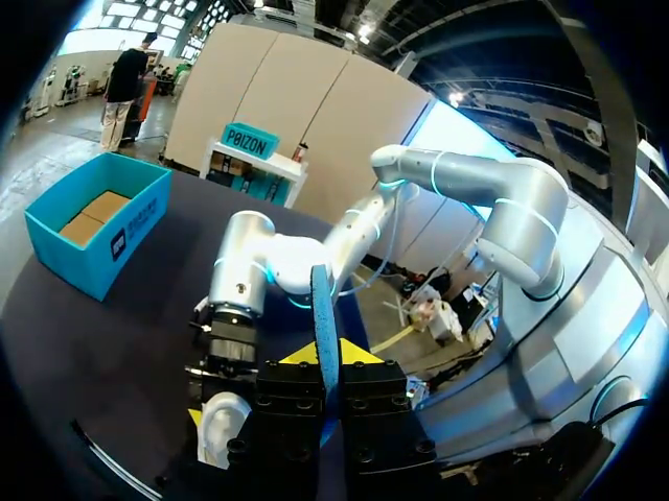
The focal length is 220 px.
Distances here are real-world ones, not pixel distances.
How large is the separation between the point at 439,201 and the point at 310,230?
1838 mm

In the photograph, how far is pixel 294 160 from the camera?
1765 mm

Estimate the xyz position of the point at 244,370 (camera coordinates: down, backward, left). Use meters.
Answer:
(0.163, -0.267, 0.126)

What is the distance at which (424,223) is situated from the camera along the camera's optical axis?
7.583 ft

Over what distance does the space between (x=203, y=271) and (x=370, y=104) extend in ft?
6.137

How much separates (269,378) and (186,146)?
266.6cm

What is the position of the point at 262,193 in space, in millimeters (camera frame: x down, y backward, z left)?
(-497, -1659, 559)

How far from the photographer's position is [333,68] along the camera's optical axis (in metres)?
1.427

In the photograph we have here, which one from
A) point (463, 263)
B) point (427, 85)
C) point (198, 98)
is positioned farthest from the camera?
point (427, 85)

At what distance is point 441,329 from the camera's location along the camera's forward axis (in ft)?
6.537

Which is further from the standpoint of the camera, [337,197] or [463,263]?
[463,263]

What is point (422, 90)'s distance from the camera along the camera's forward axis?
1.419 m

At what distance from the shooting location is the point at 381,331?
5.801 feet

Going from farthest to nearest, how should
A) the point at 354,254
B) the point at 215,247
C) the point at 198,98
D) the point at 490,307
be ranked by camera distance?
the point at 490,307, the point at 198,98, the point at 215,247, the point at 354,254

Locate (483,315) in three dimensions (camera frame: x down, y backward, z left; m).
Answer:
(0.688, -2.039, -1.724)

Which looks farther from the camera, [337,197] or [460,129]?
[337,197]

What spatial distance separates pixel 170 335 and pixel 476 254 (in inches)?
116.06

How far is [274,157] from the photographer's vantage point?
1.610 m

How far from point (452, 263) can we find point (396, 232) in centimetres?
92.2

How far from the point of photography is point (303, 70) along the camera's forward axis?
145.1cm

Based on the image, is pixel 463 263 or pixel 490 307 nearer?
pixel 490 307

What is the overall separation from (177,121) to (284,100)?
1280 mm

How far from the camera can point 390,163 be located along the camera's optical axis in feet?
1.657
